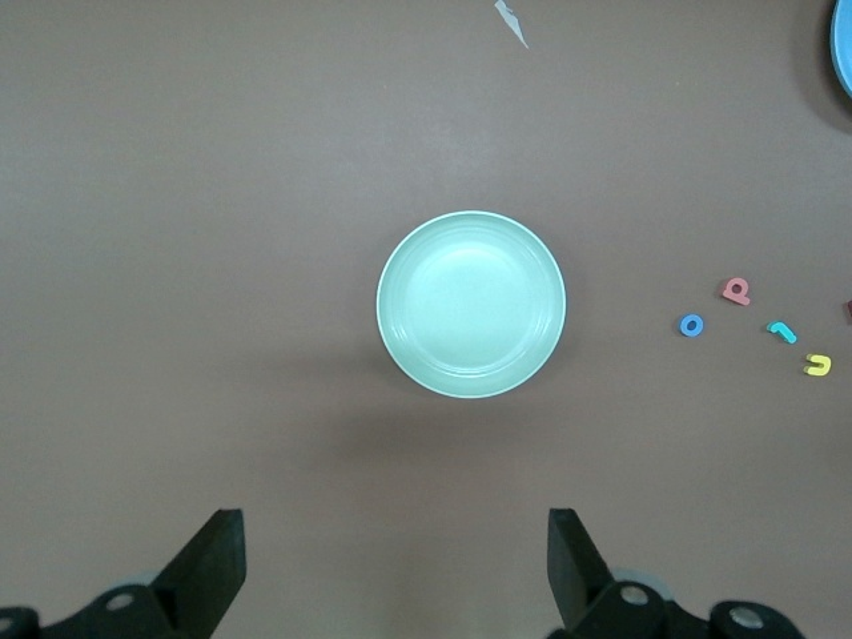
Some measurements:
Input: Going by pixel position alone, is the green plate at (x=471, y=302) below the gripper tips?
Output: no
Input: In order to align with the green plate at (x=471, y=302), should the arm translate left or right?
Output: right
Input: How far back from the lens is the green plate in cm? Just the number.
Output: 55.9
